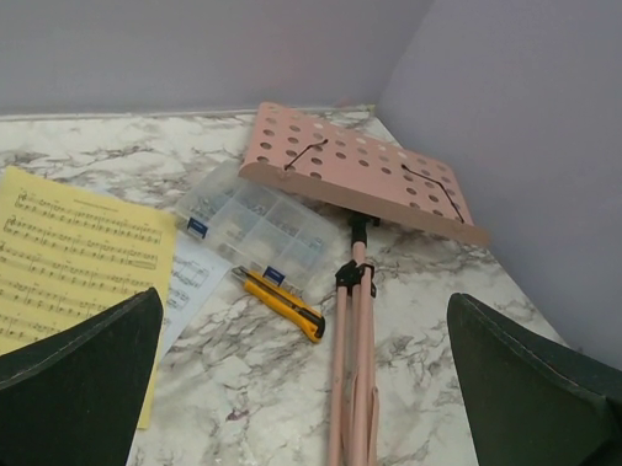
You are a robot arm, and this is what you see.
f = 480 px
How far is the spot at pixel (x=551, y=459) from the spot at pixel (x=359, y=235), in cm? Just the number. 66.8
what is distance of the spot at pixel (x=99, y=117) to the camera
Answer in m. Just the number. 0.744
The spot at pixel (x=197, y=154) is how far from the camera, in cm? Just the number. 77.4
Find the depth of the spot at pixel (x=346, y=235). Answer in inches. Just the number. 30.7
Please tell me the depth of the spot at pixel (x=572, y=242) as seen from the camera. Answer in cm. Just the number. 82.5
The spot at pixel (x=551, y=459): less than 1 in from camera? No.
